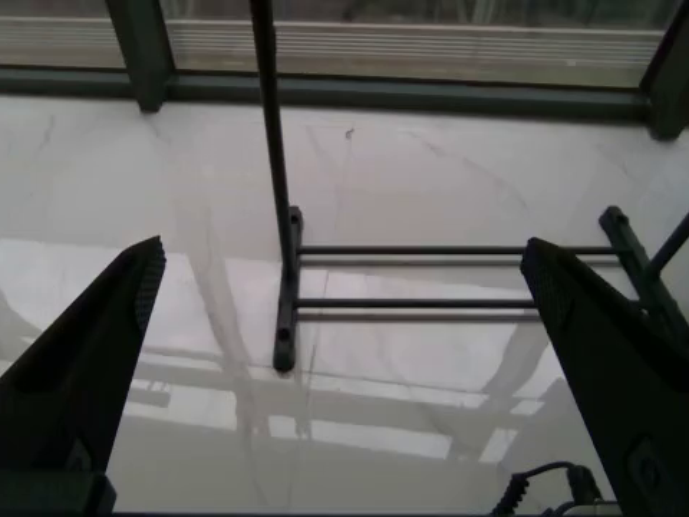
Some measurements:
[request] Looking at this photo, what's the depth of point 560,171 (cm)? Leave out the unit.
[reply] 125.8
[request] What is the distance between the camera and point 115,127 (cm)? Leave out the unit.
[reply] 134.5
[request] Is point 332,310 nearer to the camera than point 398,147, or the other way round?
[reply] point 332,310
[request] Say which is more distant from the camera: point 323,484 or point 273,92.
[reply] point 323,484
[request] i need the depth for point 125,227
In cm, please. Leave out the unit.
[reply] 106.6
